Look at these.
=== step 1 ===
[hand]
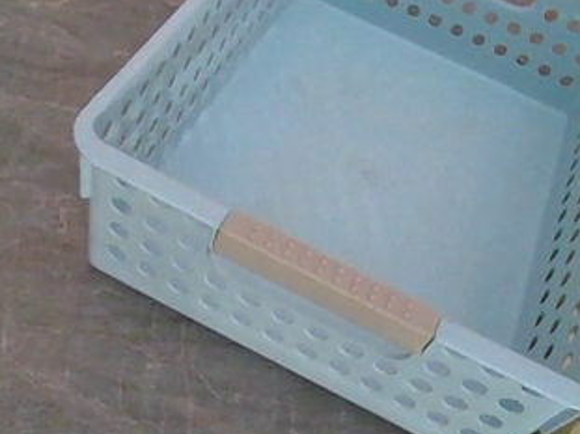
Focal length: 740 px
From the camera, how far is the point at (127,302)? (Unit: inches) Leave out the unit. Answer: 12.4
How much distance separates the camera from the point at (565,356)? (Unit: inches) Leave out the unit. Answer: 11.6
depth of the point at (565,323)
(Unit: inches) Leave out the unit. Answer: 12.4
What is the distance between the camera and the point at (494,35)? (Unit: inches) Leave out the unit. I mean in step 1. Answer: 18.7
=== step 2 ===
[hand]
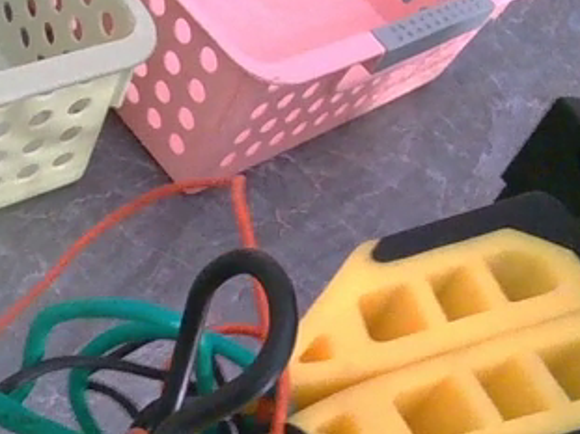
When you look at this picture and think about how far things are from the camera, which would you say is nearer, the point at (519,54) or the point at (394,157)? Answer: point at (394,157)
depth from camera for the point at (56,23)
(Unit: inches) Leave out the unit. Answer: 10.7
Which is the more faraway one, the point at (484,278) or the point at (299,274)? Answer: point at (299,274)
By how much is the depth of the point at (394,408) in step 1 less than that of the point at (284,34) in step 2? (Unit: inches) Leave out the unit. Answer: 4.0
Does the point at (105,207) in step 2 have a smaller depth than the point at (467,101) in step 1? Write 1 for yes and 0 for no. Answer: 1
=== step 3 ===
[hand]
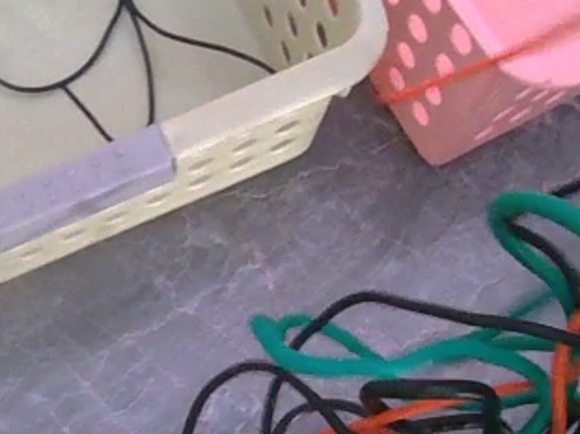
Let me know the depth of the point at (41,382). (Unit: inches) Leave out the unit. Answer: 9.3
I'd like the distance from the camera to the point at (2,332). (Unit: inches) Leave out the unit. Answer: 9.4
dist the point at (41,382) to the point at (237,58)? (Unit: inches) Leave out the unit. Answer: 5.4
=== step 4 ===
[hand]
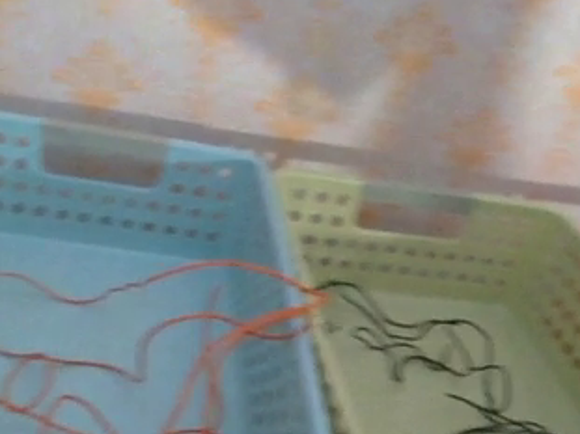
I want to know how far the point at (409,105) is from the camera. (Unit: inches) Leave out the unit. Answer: 22.1
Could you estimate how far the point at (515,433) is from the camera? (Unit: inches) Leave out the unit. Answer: 16.8
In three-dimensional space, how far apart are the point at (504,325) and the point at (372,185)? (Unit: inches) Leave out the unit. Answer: 5.6
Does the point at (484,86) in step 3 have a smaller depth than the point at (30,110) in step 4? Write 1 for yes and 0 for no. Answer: 1
